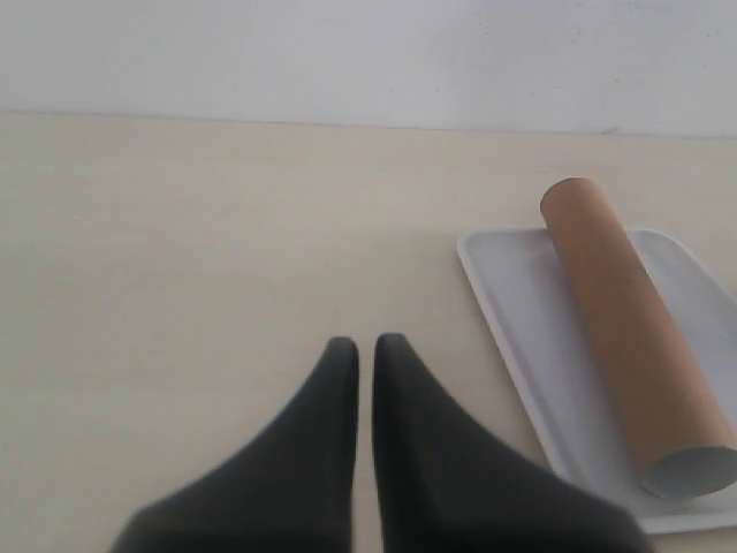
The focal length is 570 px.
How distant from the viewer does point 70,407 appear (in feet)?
1.040

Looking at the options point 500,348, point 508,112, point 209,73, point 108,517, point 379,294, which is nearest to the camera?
point 108,517

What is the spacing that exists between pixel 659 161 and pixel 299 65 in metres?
0.419

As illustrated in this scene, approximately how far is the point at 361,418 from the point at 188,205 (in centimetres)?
27.0

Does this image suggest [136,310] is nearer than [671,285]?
Yes

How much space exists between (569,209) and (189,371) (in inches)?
11.87

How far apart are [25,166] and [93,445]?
34.7 cm

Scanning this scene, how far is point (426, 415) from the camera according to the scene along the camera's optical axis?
83 millimetres

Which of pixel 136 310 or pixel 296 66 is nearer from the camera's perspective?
pixel 136 310

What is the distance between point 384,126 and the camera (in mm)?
679

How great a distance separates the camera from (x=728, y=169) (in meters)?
0.644

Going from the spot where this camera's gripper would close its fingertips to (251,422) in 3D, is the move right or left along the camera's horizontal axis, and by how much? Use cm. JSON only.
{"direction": "left", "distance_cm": 6.5}

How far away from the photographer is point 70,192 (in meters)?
0.503

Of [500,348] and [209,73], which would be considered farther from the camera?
[209,73]

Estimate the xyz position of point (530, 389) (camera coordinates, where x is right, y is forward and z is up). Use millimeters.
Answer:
(101, 350, -86)

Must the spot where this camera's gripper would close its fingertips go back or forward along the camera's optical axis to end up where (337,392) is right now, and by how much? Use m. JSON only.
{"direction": "back", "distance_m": 0.030}

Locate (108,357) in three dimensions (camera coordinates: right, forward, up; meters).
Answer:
(-0.157, 0.348, -0.065)

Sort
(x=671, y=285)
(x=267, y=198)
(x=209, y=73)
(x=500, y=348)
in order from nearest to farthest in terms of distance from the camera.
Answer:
(x=500, y=348), (x=671, y=285), (x=267, y=198), (x=209, y=73)

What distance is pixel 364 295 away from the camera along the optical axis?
41.4 centimetres

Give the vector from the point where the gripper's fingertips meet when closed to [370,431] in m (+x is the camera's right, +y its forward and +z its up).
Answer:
(0.000, 0.201, -0.070)

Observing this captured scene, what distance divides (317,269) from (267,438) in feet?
1.187

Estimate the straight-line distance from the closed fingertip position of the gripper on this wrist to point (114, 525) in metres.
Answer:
0.209

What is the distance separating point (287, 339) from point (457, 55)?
0.410 meters

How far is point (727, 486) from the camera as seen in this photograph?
11.36 inches

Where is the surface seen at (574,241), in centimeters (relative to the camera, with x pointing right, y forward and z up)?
(15.2, 41.7, 0.7)

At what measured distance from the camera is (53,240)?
1.454 ft

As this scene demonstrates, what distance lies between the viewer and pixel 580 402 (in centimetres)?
34.5
